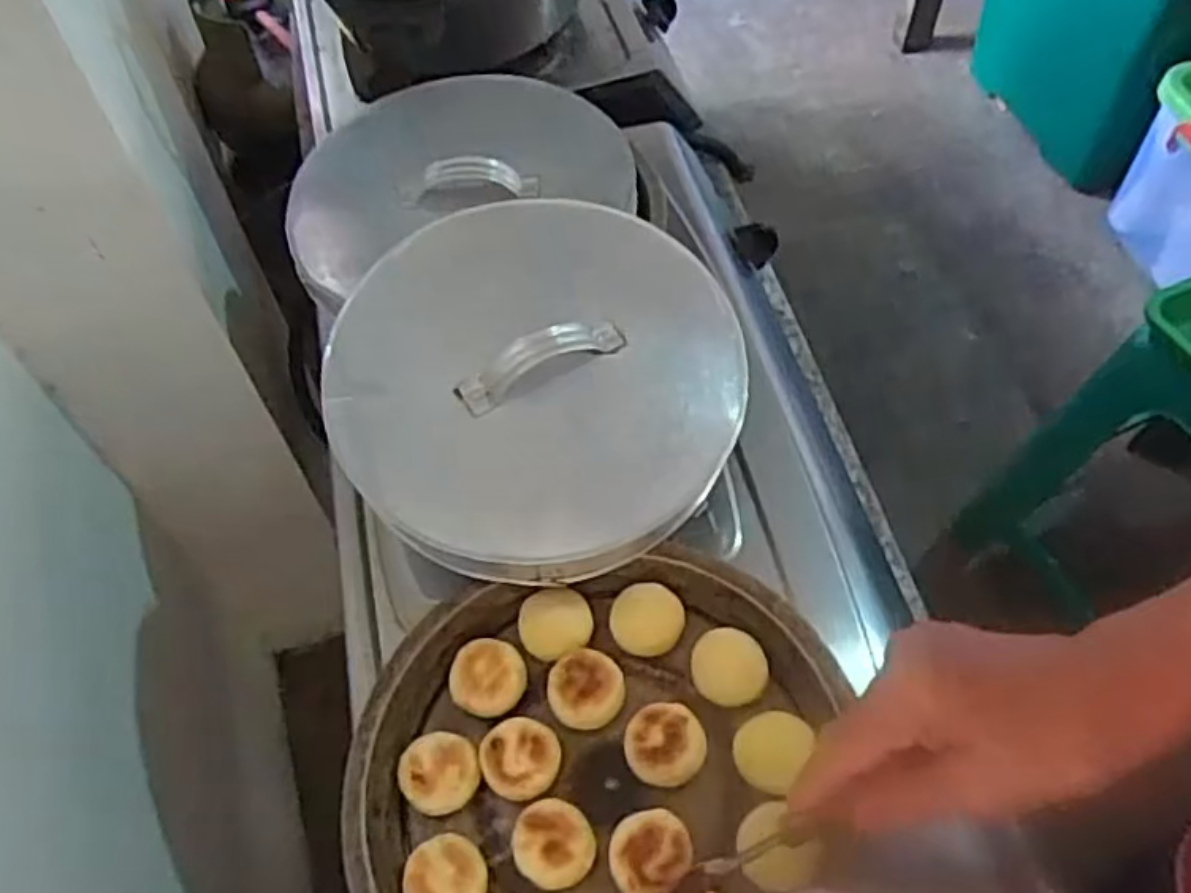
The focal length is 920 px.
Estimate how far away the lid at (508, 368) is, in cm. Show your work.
Endpoints: (321, 392), (749, 392)
Real size ≈ 26.3 cm
Size in pixels = 749 − 321 = 428 px
Depth = focal length × real size / size in pixels = 920 × 26.3 / 428 = 56.5 cm
